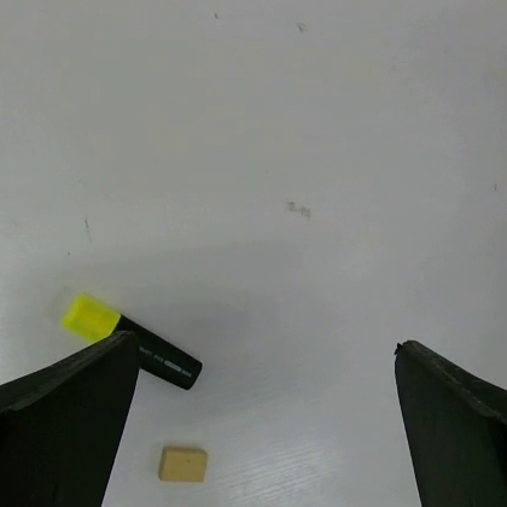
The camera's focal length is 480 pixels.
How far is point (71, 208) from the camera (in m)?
0.334
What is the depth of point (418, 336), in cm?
47.5
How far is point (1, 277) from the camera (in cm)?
31.2
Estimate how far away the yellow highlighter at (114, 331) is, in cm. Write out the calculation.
Physical size: about 10.3 cm
Opposite edges: (69, 307), (197, 375)
Apparent size = sqrt((197 - 69)^2 + (375 - 307)^2) = 145 px
Distance = focal length * physical size / apparent size = 480 * 10.3 / 145 = 34.1 cm
